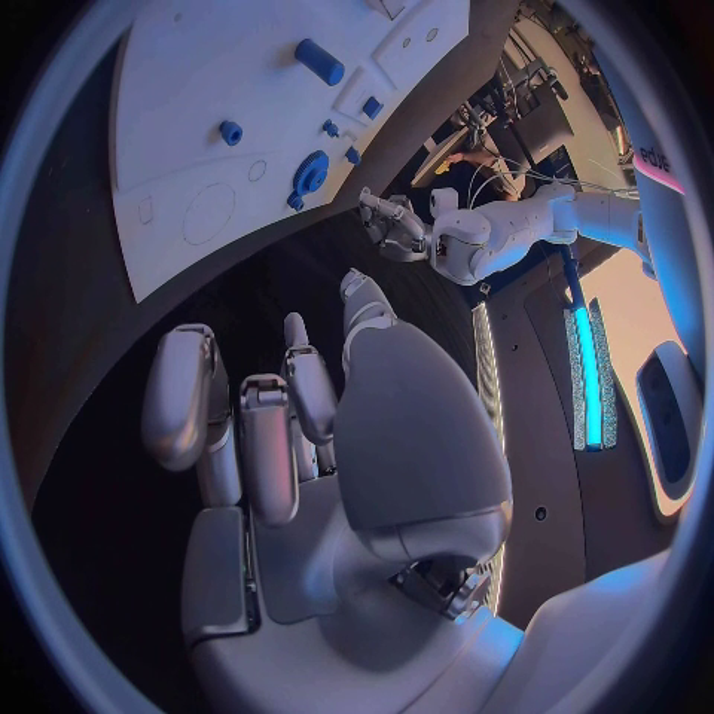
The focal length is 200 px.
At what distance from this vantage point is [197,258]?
0.183m

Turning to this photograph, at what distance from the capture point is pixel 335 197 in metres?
0.420

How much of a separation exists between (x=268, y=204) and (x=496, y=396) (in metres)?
1.938

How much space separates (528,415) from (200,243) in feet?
6.101

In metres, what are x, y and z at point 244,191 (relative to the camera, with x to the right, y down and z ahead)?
(-0.119, -0.148, 0.175)

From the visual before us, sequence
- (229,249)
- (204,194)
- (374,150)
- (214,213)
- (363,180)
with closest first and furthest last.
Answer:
(204,194)
(214,213)
(229,249)
(374,150)
(363,180)

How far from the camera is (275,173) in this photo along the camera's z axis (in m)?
0.195

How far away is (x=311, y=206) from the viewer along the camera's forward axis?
35.0 cm

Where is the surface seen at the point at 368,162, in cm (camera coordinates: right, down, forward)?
(3.8, -36.2, 38.3)

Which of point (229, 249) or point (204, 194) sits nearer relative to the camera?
point (204, 194)

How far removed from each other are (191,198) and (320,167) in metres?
0.185

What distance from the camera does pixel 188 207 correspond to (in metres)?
0.124

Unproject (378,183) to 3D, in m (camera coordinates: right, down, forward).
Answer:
(0.089, -0.458, 0.566)

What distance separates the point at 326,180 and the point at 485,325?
2483 millimetres

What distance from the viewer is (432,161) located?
117.8cm

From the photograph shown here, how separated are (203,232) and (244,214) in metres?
0.061

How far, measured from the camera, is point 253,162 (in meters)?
0.154

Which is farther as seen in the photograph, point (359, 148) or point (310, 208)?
point (310, 208)

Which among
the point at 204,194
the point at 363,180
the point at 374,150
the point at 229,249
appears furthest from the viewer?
the point at 363,180

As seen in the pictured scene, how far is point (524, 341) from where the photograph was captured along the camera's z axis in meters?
1.522

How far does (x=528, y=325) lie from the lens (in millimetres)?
1564

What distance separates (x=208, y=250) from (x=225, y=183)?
8.0cm

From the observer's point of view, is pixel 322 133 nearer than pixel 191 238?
No
